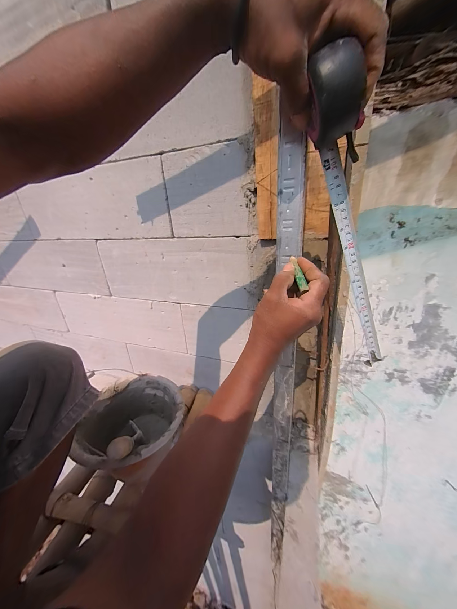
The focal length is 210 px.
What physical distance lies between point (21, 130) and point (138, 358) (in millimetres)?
797

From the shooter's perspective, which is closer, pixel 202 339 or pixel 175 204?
pixel 175 204

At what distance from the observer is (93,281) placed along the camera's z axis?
780 millimetres

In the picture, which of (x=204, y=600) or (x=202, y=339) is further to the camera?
(x=204, y=600)

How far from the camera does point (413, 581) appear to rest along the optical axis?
0.998m

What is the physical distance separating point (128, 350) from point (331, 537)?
139.8 cm

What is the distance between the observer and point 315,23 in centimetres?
16.0

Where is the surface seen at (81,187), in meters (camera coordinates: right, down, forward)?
(-0.451, -0.357, 0.646)

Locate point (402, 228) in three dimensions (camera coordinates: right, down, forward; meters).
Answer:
(0.395, -0.173, 0.479)

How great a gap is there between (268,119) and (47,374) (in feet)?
1.899

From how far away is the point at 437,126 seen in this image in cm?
40.4

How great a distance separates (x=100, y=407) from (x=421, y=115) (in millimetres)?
976

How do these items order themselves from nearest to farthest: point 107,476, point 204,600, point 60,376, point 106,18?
1. point 106,18
2. point 60,376
3. point 107,476
4. point 204,600

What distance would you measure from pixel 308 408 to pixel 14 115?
81.3cm

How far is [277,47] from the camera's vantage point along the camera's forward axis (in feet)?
0.528

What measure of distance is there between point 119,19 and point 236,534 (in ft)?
5.147

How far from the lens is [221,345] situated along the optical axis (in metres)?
0.685

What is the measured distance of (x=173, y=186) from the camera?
1.772ft

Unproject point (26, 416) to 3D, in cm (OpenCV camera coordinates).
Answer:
(-27.7, 15.4, 28.9)

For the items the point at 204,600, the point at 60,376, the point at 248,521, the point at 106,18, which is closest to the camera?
the point at 106,18

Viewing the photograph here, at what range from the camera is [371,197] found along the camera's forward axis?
47.9cm

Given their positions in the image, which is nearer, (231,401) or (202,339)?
(231,401)

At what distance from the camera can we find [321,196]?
422 millimetres
